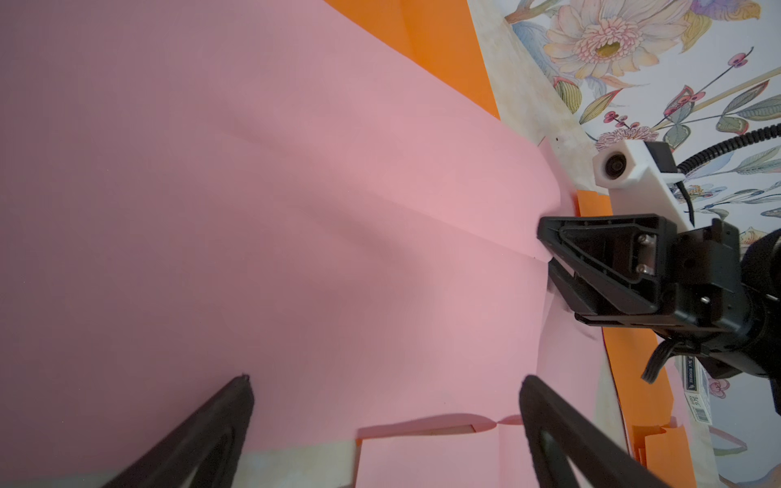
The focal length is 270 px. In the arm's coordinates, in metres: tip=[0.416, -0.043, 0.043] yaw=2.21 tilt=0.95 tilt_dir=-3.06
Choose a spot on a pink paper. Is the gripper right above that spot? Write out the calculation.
Pink paper: at (269, 210)
Spot straight below the gripper: (342, 378)
Offset right in the picture: about -0.038 m
Offset up in the picture: about 0.064 m
Picture right, in the arm's axes = (cos(yaw), sin(yaw)) = (cos(2.21), sin(2.21)) = (-0.597, 0.803)
Picture up, in the arm's axes = (-sin(yaw), cos(yaw)) = (-0.803, -0.597)
Move = offset right * picture right + offset up * picture up = -0.038 * (-0.597, 0.803) + 0.064 * (-0.803, -0.597) = (-0.029, -0.069) m
Target = tip + move = (0.416, -0.043) + (-0.029, -0.069) = (0.387, -0.112) m
Distance to move = sqrt((-0.029)^2 + (-0.069)^2) = 0.075 m
Lined up (within 0.02 m)? 0.075 >= 0.02, so no
